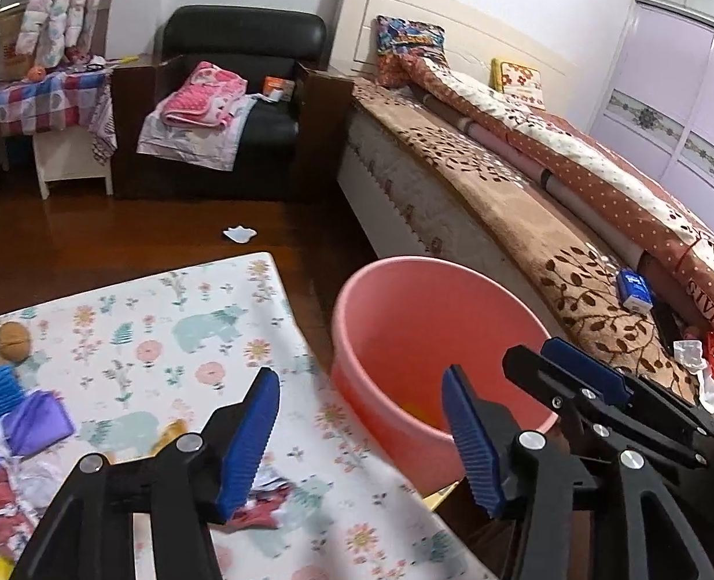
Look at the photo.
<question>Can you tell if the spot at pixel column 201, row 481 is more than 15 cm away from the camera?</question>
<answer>no</answer>
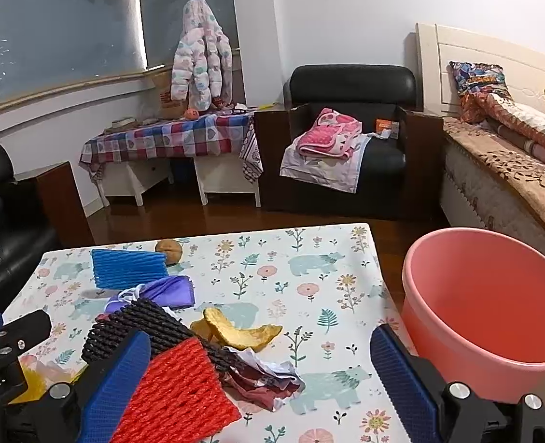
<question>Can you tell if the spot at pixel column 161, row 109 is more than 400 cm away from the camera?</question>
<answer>no</answer>
